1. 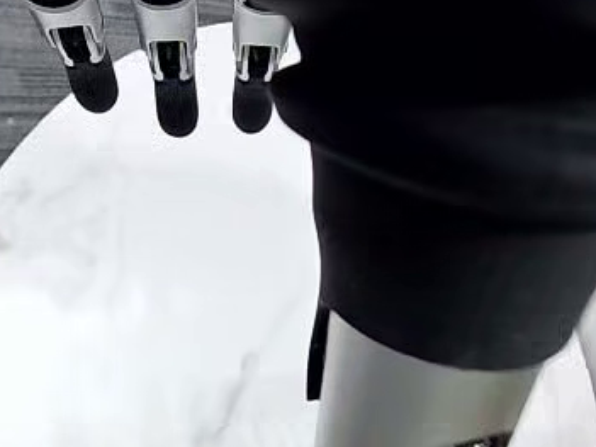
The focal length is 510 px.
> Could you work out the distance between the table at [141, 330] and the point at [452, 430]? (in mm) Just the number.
236
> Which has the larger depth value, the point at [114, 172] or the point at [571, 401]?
point at [571, 401]
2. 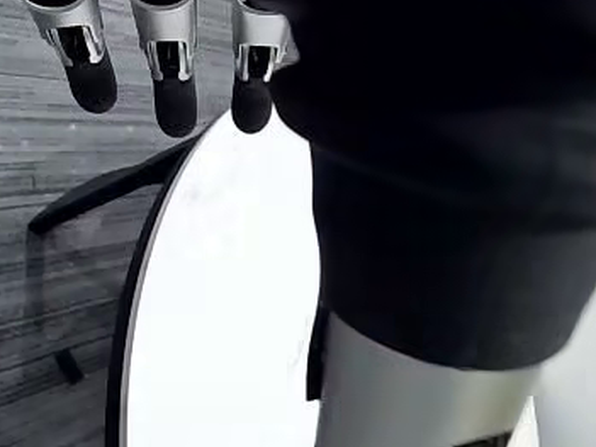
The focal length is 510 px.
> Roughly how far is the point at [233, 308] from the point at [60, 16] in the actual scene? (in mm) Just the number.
251
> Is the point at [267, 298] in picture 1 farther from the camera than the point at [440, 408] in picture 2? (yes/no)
yes
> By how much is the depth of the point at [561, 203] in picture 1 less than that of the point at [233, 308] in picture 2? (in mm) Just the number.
303
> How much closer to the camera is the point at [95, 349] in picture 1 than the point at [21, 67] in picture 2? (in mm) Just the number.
434
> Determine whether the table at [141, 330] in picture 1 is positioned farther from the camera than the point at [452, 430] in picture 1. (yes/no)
yes
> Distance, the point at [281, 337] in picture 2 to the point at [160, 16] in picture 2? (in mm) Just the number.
279
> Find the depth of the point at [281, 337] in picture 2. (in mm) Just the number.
393
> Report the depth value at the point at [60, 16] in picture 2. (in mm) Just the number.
138
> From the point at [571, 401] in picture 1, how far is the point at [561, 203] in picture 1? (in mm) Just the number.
600
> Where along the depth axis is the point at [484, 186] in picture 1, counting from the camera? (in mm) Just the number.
57
